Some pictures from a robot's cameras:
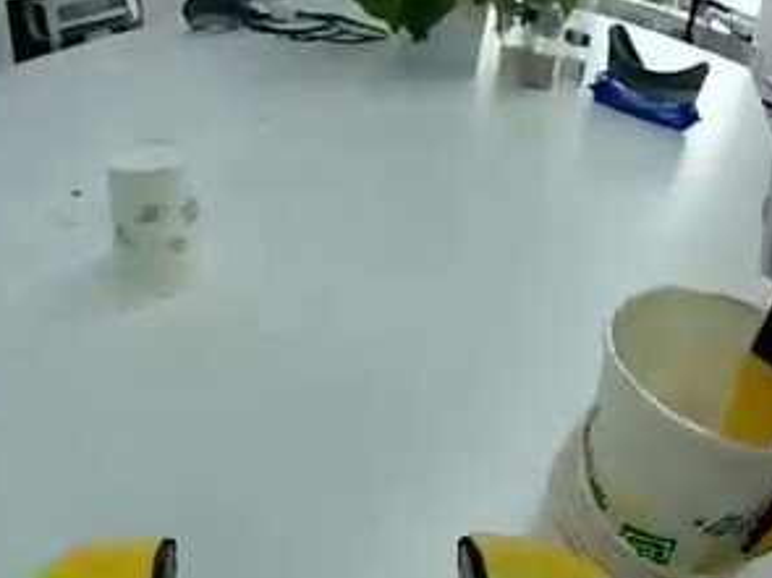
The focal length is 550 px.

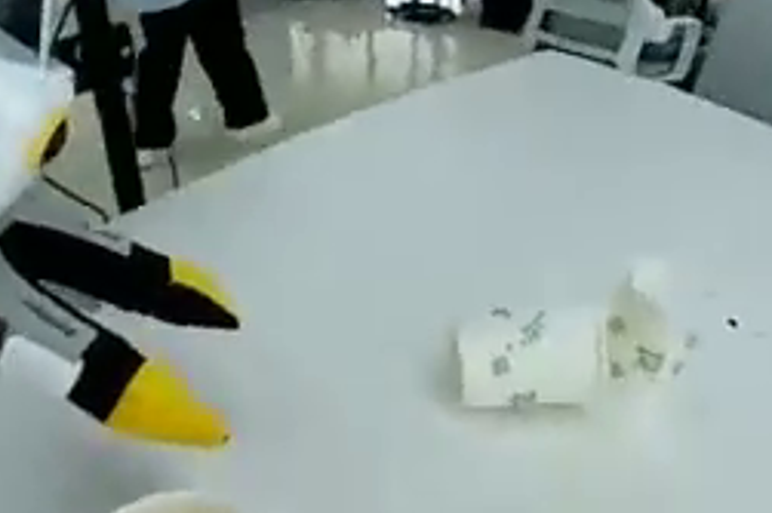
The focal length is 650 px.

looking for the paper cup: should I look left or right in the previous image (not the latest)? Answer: left
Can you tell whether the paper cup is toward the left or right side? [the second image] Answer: right
